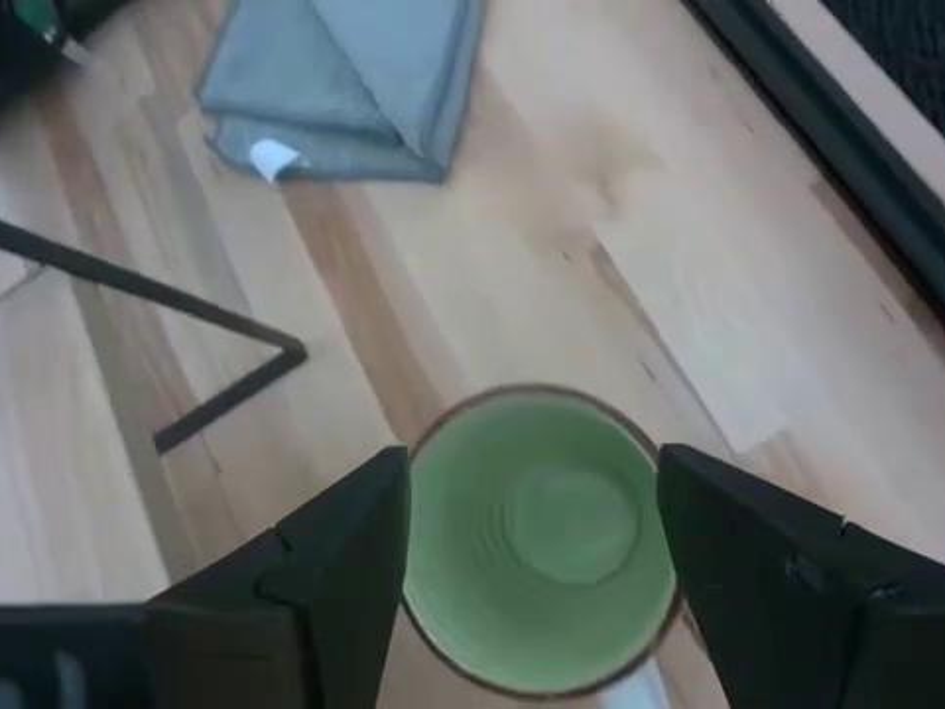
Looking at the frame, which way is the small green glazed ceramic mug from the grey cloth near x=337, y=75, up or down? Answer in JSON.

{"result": "down"}

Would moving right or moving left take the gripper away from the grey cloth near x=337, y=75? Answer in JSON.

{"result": "right"}

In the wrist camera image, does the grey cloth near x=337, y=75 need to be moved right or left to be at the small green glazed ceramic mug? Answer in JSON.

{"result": "right"}

